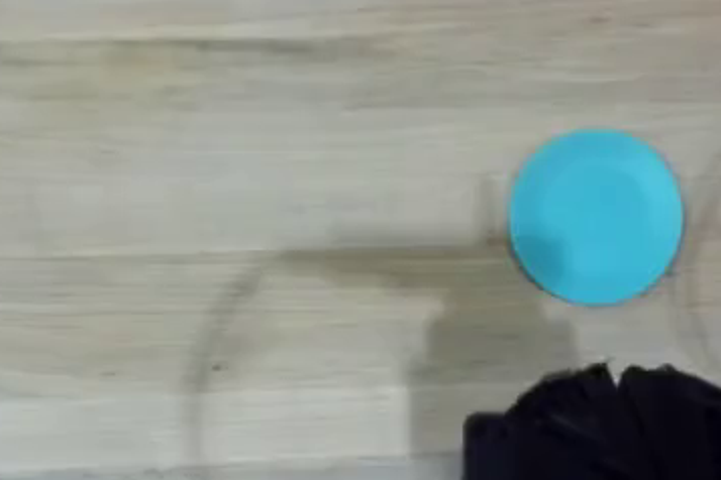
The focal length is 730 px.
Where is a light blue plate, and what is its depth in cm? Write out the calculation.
Pixel: (596, 204)
Edge pixels: (596, 130), (596, 305)
Span in pixels = 305 − 130 = 175 px
Real span ≈ 11.6 cm
Depth = focal length × real span ÷ span in pixels = 730 × 11.6 ÷ 175 = 48.4 cm
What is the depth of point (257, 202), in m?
0.480
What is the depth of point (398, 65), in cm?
48.2
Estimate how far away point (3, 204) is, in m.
0.471
